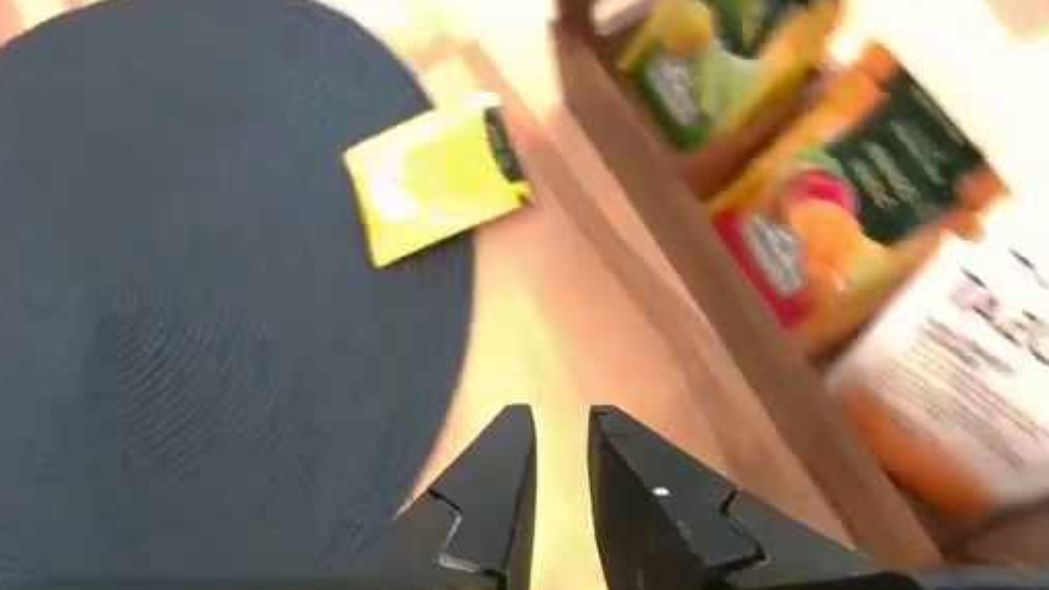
The span of the packet located at (437, 169) from edge to edge is 75 mm.
